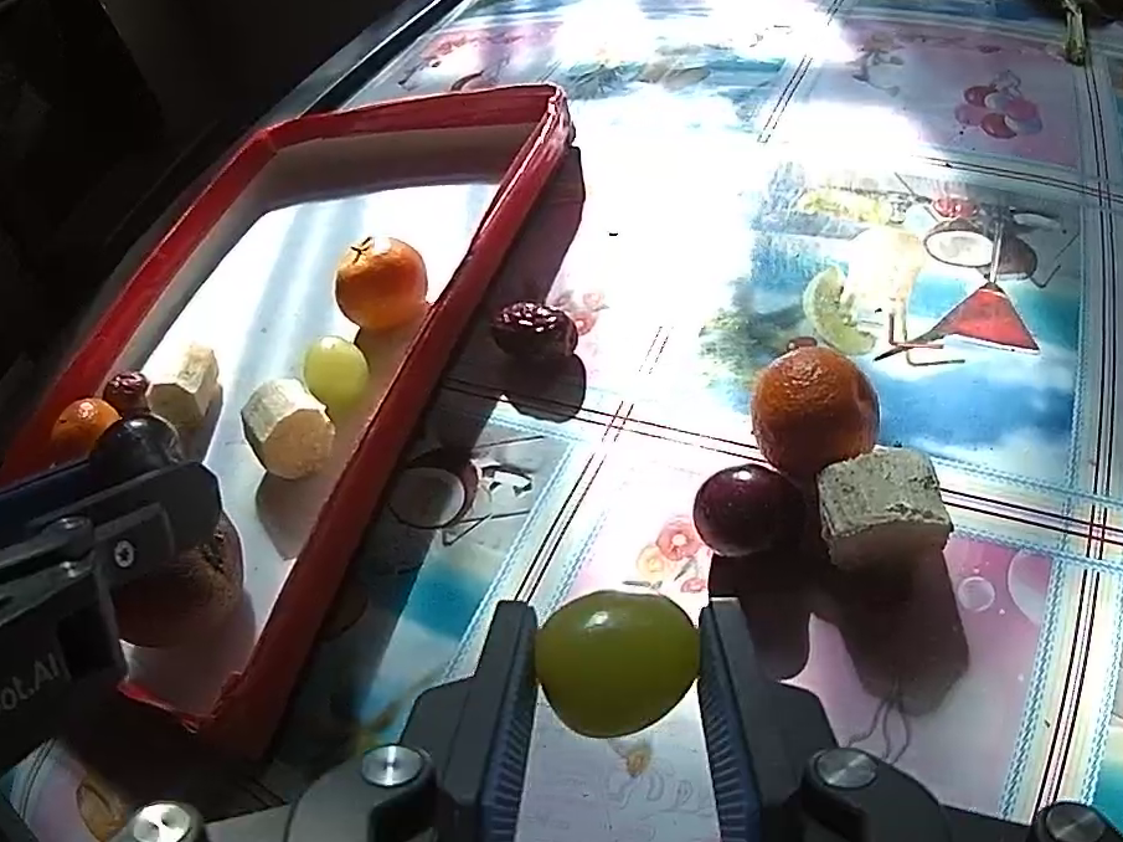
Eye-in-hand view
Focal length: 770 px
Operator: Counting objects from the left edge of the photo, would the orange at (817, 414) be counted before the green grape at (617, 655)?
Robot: No.
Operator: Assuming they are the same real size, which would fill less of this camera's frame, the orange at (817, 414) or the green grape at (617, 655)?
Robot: The orange.
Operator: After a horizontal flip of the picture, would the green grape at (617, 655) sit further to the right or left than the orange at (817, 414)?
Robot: Right.
